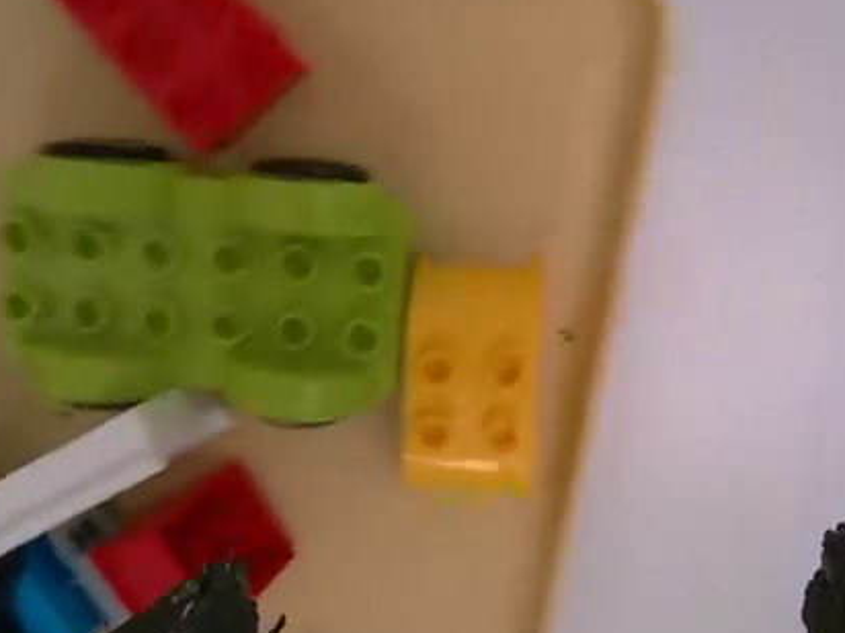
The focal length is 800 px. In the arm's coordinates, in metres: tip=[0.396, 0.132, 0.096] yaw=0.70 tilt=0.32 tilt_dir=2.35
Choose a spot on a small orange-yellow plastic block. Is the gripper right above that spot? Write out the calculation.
Small orange-yellow plastic block: pixel (472, 316)
Where the gripper would land: (529, 393)
Gap right in the image ≈ -0.014 m
Gap up in the image ≈ 0.018 m
Image right, in the arm's axes = (cos(yaw), sin(yaw)) = (cos(0.70), sin(0.70)) = (0.765, 0.644)
Image up, in the arm's axes = (-sin(yaw), cos(yaw)) = (-0.644, 0.765)
Move = gap right * image right + gap up * image up = -0.014 * (0.765, 0.644) + 0.018 * (-0.644, 0.765) = (-0.022, 0.005) m
New position = tip + move = (0.396, 0.132) + (-0.022, 0.005) = (0.374, 0.137) m
Distance to move = sqrt((-0.022)^2 + 0.005^2) = 0.023 m
Lined up (within 0.02 m)? 0.023 >= 0.02, so no
